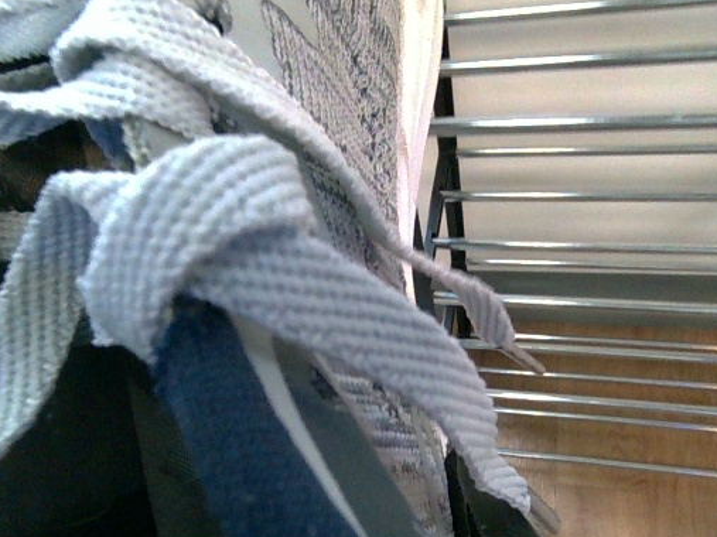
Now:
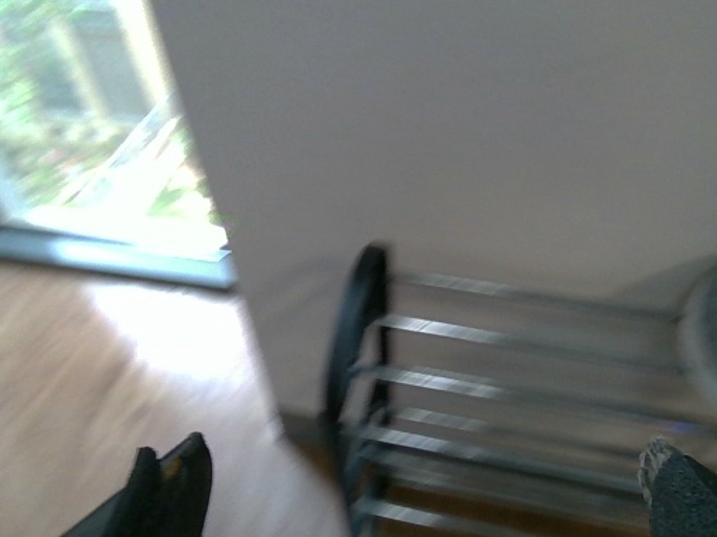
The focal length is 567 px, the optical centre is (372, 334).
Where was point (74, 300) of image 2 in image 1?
hidden
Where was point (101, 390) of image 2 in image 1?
hidden
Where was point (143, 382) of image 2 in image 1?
hidden
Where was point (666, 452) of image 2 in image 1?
on the gripper
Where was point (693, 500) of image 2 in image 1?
on the gripper
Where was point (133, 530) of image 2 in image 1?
on the gripper
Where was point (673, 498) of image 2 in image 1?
on the gripper
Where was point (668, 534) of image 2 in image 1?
on the gripper
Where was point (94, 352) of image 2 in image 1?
hidden
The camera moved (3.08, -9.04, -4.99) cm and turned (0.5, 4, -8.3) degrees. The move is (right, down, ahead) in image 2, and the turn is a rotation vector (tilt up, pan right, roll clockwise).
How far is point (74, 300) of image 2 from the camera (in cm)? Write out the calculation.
In image 1: hidden, so can't triangulate
Estimated depth ≈ 110.9 cm
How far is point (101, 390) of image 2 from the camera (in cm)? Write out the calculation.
In image 1: hidden, so can't triangulate
Estimated depth ≈ 99.2 cm
